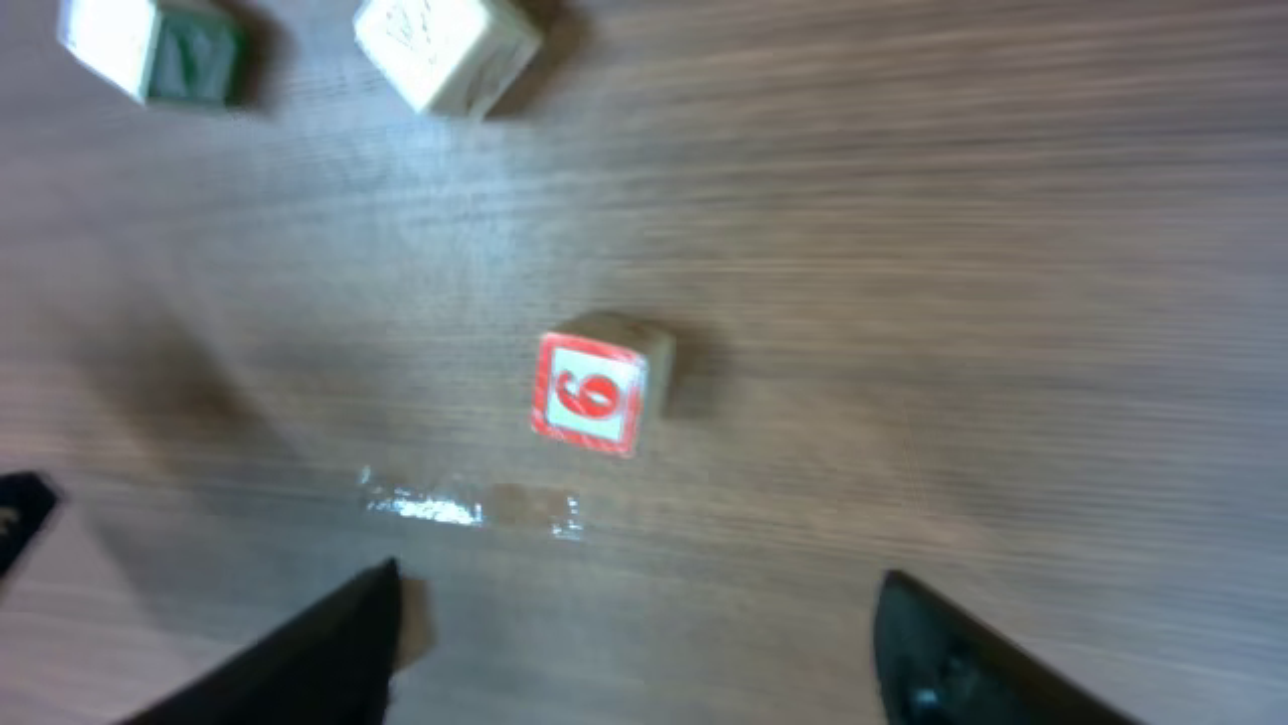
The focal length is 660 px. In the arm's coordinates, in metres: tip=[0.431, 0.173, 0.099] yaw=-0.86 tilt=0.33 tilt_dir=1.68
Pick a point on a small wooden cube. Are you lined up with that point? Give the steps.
Small wooden cube: pixel (449, 49)
Spot straight below the gripper: (741, 388)
Gap right in the picture ≈ -0.077 m
Gap up in the picture ≈ 0.096 m
Picture right, in the arm's axes = (cos(yaw), sin(yaw)) = (cos(-0.86), sin(-0.86)) = (0.652, -0.758)
Picture up, in the arm's axes = (-sin(yaw), cos(yaw)) = (0.758, 0.652)
Move = gap right · picture right + gap up · picture up = -0.077 · (0.652, -0.758) + 0.096 · (0.758, 0.652) = (0.023, 0.121) m
New position = tip + move = (0.431, 0.173) + (0.023, 0.121) = (0.454, 0.294) m
Length of the move = √(0.023² + 0.121²) = 0.123 m
Lined up (within 0.02 m)? 0.123 ≥ 0.02, so no
